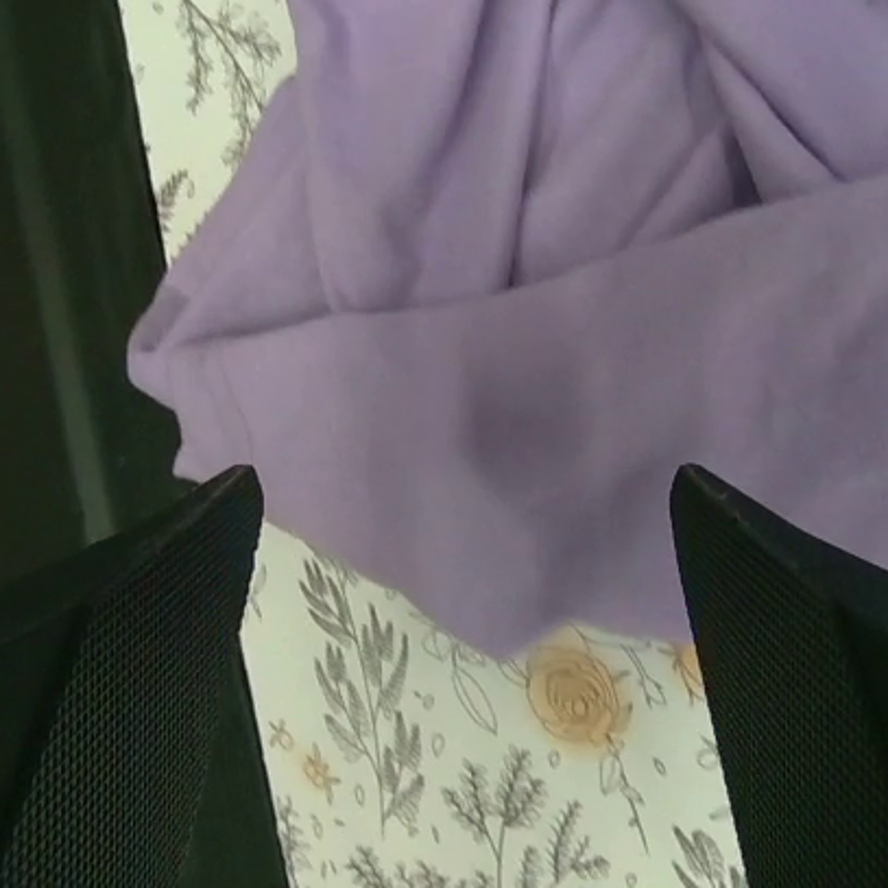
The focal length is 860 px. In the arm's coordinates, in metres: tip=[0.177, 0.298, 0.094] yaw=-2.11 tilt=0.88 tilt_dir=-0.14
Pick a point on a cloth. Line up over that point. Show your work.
Cloth: at (736, 158)
Spot straight below the gripper: (558, 443)
Gap right in the image ≈ 0.034 m
Gap up in the image ≈ 0.064 m
Image right, in the arm's axes = (cos(yaw), sin(yaw)) = (cos(-2.11), sin(-2.11)) = (-0.513, -0.858)
Image up, in the arm's axes = (-sin(yaw), cos(yaw)) = (0.858, -0.513)
Move = gap right · image right + gap up · image up = 0.034 · (-0.513, -0.858) + 0.064 · (0.858, -0.513) = (0.037, -0.062) m
Target = tip + move = (0.177, 0.298) + (0.037, -0.062) = (0.214, 0.236) m
Distance to move = √(0.037² + (-0.062)²) = 0.072 m
Lined up to begin with (within 0.02 m)? 0.072 ≥ 0.02, so no
